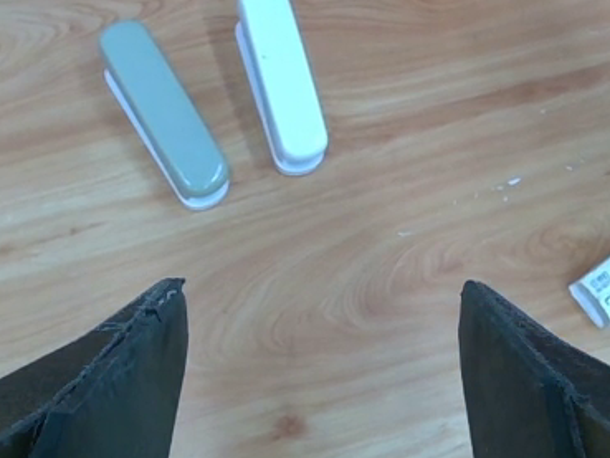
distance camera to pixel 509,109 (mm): 448
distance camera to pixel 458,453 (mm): 383
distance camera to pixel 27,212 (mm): 398
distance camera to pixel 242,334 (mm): 391
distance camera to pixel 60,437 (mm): 78
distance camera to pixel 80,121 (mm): 416
